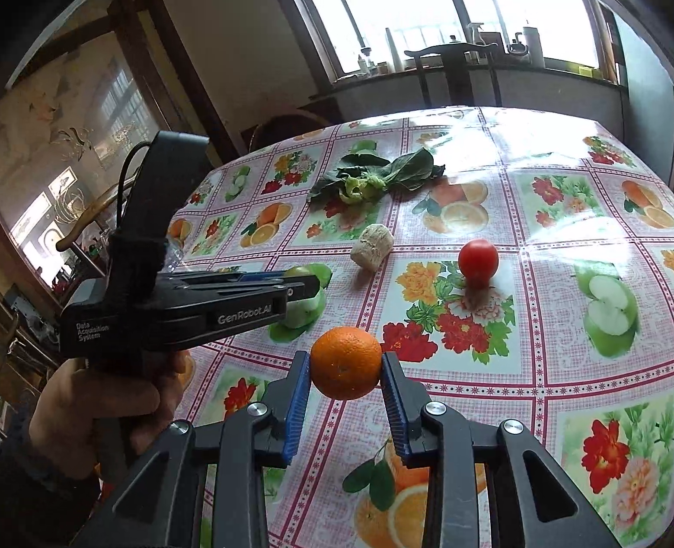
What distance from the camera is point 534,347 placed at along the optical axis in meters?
0.13

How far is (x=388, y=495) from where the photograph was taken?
0.337 ft

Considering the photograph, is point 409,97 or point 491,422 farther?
point 409,97

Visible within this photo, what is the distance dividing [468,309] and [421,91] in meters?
1.40

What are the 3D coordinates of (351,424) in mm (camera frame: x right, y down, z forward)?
(8, 90, 141)

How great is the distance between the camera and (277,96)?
1.43 meters

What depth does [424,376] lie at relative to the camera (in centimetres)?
14.8

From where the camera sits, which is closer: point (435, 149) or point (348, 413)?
point (348, 413)

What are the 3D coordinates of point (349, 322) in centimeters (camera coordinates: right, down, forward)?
(0.9, 3.6, 19.8)

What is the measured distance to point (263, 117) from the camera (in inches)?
61.70

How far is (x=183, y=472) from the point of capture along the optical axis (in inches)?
1.84

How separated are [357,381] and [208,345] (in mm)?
188

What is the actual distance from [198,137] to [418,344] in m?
0.17

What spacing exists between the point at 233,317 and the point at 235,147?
6.335ft

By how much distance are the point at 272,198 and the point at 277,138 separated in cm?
151.8

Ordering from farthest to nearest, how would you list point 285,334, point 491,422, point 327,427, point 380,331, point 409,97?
1. point 409,97
2. point 285,334
3. point 380,331
4. point 327,427
5. point 491,422

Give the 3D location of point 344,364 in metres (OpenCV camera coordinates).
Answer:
(0.003, 0.038, 0.108)

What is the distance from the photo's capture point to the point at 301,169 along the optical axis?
0.41 metres

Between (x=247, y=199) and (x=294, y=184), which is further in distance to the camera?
(x=247, y=199)

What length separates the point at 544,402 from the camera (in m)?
0.10

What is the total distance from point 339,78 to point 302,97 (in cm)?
26.4

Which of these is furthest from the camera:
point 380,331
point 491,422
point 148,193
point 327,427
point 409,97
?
point 409,97

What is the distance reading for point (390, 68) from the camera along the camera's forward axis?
114.9 centimetres
